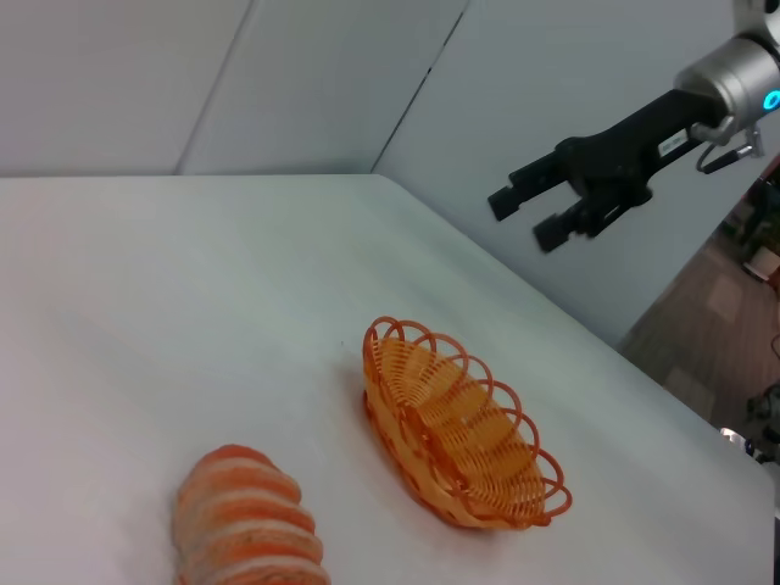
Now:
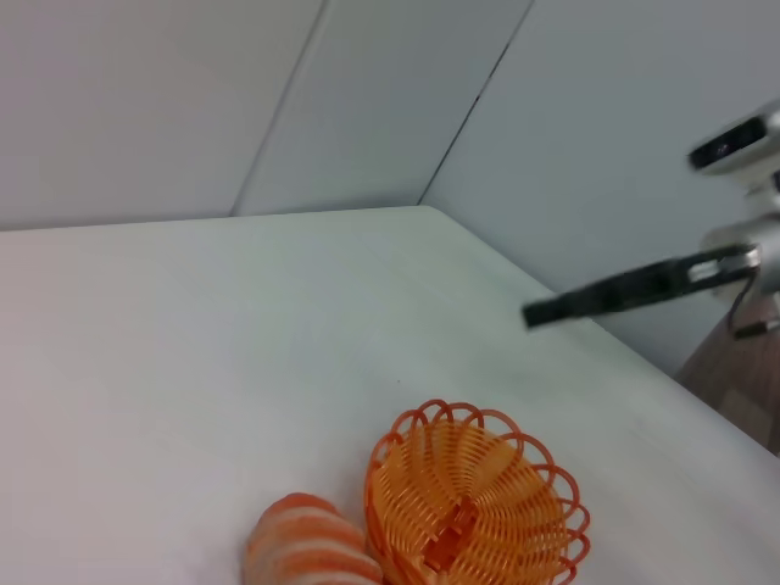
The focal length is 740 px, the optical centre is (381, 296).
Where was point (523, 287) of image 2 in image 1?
[472, 258]
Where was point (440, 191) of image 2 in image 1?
[392, 161]
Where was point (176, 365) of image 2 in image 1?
[111, 319]
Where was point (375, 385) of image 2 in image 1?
[318, 347]
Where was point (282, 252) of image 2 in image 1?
[227, 214]
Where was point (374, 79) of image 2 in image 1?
[325, 41]
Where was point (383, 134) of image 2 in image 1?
[334, 99]
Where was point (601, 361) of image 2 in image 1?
[545, 331]
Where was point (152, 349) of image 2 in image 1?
[87, 303]
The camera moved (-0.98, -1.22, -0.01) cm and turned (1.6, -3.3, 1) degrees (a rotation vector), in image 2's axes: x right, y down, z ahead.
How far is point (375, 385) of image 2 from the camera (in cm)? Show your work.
Same point in image 1: (318, 347)
Lens distortion: small
With the camera's turn undone = (318, 347) rotated by (-1.6, 3.3, -1) degrees = (362, 368)
Shift in y = 368 − 385 = -17 px
Pixels from centre = 368 − 296 = 72 px
Depth = (focal length × move down − pixels from centre × move ahead) / shift = (740 × (-1.22) − 72 × (-0.01)) / (-17) = (-902.8 − (-0.72)) / (-17) = -902.08 / (-17) = 53.1 cm
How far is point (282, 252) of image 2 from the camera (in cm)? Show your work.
Same point in image 1: (227, 214)
Lens distortion: small
With the camera's turn undone = (227, 214) rotated by (-1.6, 3.3, -1) degrees = (270, 238)
Shift in y = 238 − 252 = -14 px
Pixels from centre = 238 − 296 = -58 px
Depth = (focal length × move down − pixels from centre × move ahead) / shift = (740 × (-1.22) − (-58) × (-0.01)) / (-14) = (-902.8 − 0.58) / (-14) = -903.38 / (-14) = 64.5 cm
